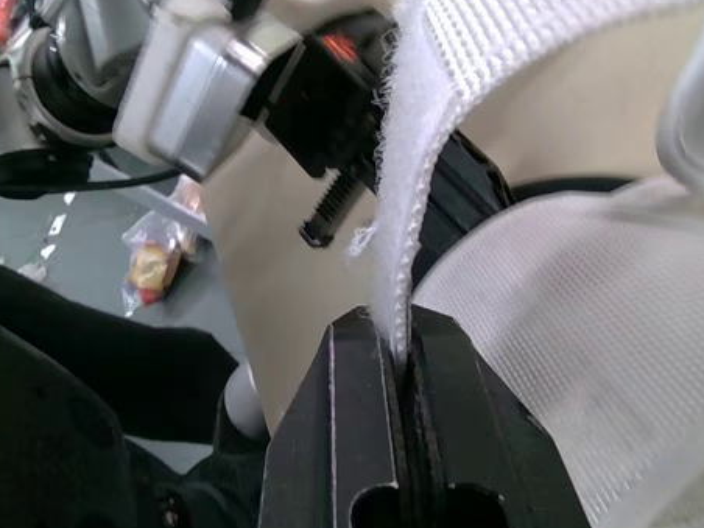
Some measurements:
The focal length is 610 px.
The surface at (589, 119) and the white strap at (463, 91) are 16 centimetres apart.
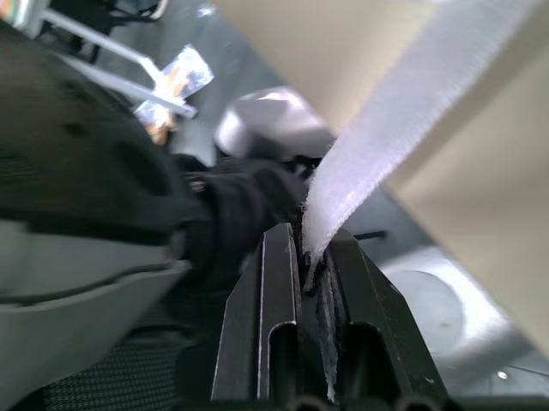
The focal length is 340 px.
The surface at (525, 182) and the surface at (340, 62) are 9 centimetres apart.
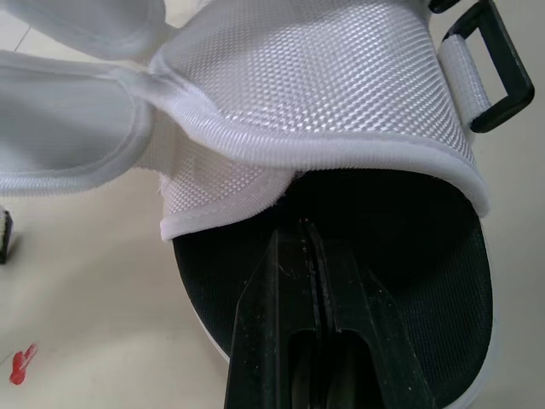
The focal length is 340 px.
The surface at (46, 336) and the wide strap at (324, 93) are 14 centimetres apart.
